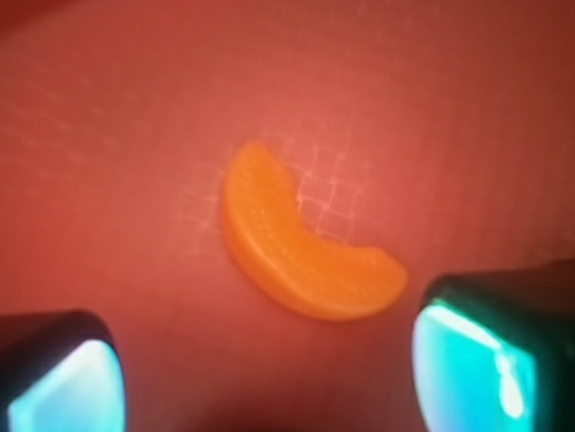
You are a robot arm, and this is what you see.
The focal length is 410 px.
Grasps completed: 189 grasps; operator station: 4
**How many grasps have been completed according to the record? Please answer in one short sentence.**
The record states that 189 grasps have been completed.

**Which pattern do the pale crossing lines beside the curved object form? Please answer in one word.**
Grid

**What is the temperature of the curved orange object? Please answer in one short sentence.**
The temperature of the object cannot be determined from the photo.

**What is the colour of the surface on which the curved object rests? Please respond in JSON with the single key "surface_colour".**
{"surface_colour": "red"}

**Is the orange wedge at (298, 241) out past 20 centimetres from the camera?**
nope

